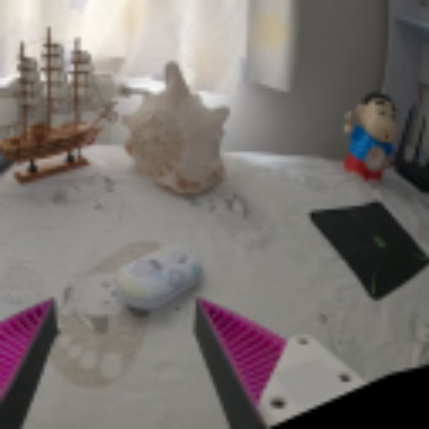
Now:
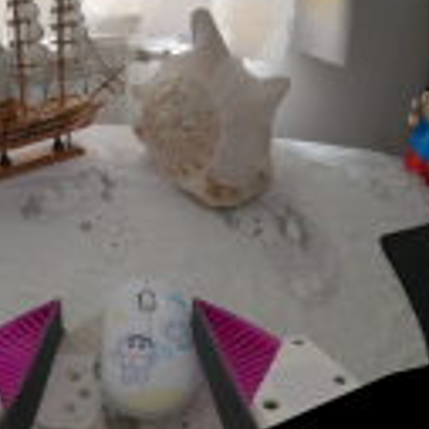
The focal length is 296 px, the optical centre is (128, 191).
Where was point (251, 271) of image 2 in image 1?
[209, 229]
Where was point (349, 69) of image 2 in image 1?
[294, 93]
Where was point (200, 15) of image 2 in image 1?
[171, 67]
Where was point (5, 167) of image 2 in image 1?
[33, 172]
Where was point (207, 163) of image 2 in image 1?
[176, 166]
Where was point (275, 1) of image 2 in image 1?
[229, 45]
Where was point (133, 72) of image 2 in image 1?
[121, 105]
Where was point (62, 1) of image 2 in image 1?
[79, 56]
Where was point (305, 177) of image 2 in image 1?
[250, 176]
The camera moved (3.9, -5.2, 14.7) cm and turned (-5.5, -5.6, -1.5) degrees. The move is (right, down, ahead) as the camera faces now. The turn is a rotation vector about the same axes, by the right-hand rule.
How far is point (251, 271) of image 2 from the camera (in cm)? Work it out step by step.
Same point in image 1: (209, 229)
Lens distortion: too large to triangulate
Depth by eye ≈ 23.4 cm
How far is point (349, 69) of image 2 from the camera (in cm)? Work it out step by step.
Same point in image 1: (294, 93)
Lens distortion: too large to triangulate
Depth by eye ≈ 52.6 cm
